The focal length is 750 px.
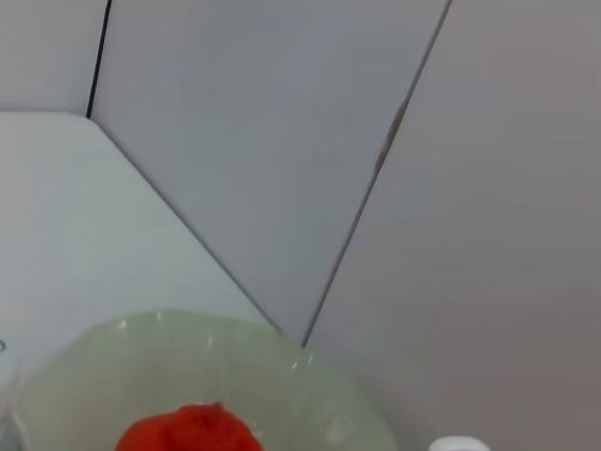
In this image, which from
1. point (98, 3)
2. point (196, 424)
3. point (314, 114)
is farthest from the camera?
point (98, 3)

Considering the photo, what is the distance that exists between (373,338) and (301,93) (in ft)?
0.609

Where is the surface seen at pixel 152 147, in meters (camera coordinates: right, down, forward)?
(-0.145, -0.076, 0.730)

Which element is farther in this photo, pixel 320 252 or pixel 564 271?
pixel 320 252

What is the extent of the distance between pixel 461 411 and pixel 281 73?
10.87 inches

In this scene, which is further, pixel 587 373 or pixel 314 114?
pixel 314 114

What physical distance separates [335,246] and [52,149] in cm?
34.0

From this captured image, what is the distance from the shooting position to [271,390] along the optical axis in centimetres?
48.9

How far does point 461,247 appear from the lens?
0.457 m

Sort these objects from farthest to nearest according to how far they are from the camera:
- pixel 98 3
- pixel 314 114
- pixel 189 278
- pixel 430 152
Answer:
pixel 98 3 → pixel 189 278 → pixel 314 114 → pixel 430 152

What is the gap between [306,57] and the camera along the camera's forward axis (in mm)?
548

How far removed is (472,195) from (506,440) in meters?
0.144

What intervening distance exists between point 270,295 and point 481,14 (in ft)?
0.910

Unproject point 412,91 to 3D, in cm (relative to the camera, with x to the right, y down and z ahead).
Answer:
(7.0, -8.4, 47.4)

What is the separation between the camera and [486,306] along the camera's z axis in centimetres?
44.7

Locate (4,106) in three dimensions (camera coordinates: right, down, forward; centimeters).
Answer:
(-30.2, -12.2, 76.5)

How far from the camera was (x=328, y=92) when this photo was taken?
20.97 inches

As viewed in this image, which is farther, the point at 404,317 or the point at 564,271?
the point at 404,317

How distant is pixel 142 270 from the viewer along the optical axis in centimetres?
61.1

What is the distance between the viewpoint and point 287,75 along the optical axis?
0.566m

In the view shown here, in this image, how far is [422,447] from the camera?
1.622ft

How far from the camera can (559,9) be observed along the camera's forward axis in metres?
0.396

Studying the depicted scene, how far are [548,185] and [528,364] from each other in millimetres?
102
